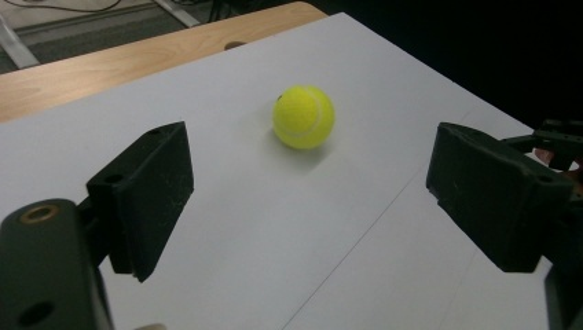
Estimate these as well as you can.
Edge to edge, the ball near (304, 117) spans 6.2 centimetres.
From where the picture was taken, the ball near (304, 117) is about 28.6 centimetres away.
